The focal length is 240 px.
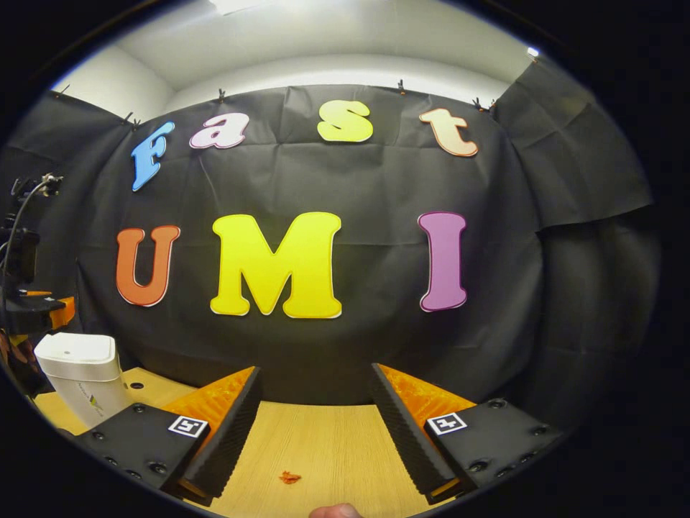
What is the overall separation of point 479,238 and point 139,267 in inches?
44.21

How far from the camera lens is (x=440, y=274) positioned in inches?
23.51

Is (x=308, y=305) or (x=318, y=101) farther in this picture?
(x=318, y=101)

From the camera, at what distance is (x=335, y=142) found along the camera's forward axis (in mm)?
674

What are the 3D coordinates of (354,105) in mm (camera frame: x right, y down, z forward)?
(62, -683, 706)

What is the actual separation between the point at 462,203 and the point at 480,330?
0.448m

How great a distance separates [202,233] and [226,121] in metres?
0.539

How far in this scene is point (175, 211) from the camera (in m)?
0.588

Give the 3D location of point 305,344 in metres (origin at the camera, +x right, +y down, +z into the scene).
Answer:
(-0.100, 0.258, 0.563)

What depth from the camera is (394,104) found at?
2.358ft

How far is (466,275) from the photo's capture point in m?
0.604

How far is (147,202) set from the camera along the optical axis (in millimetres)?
586

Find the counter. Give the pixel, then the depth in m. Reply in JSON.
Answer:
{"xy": [323, 439], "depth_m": 0.415}

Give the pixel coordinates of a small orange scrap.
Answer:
[290, 476]

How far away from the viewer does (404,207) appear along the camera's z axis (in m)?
0.630

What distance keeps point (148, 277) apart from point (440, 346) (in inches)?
37.91

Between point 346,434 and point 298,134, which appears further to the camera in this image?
point 298,134

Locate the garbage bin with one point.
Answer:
[83,374]

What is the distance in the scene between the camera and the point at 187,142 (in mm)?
631

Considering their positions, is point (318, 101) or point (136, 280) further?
point (318, 101)
